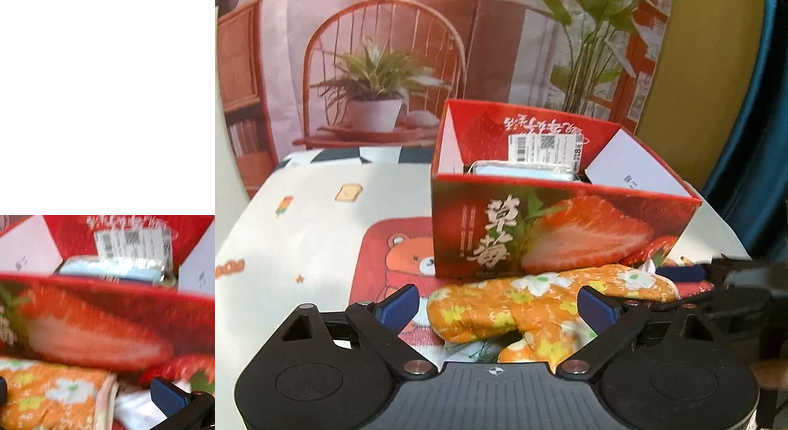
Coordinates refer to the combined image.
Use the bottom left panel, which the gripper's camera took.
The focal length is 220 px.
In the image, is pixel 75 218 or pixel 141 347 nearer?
pixel 141 347

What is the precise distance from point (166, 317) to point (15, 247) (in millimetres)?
261

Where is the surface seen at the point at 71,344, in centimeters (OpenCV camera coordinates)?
(-3.6, 2.2, 22.5)

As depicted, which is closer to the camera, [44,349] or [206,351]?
[206,351]

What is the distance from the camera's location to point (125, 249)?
37.7 cm

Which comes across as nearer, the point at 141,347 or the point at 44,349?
the point at 141,347

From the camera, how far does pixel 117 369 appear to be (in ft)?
0.758

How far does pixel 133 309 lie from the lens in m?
0.170

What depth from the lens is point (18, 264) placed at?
1.045 feet

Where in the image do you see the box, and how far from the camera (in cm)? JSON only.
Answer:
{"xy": [104, 326], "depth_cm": 19.2}

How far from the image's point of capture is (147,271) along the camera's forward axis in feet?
1.200

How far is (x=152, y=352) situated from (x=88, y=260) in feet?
0.846

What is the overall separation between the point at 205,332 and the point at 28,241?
1.001 ft

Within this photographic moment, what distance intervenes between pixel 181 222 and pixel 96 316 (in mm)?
239

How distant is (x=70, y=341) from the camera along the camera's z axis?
222 mm

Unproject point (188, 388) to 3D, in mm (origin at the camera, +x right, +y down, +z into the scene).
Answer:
(84, 66, 211)

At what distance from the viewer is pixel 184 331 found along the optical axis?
17.0 centimetres

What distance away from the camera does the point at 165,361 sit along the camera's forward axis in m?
0.201
